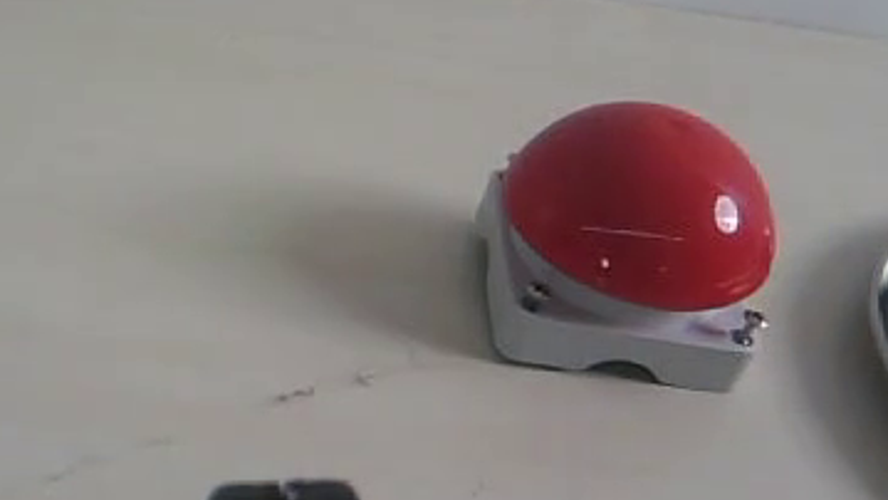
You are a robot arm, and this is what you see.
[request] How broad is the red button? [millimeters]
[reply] 85 millimeters
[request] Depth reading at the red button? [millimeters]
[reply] 372 millimeters
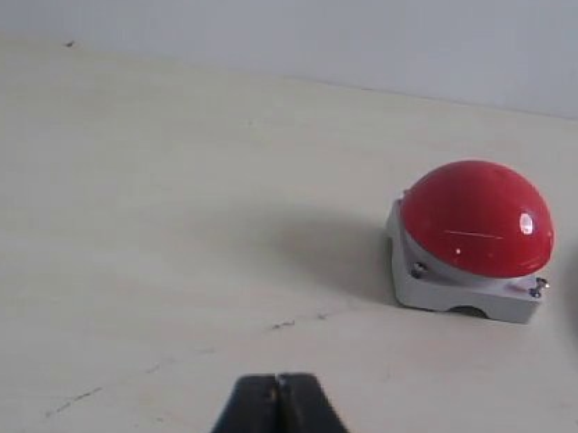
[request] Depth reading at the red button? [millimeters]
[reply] 372 millimeters
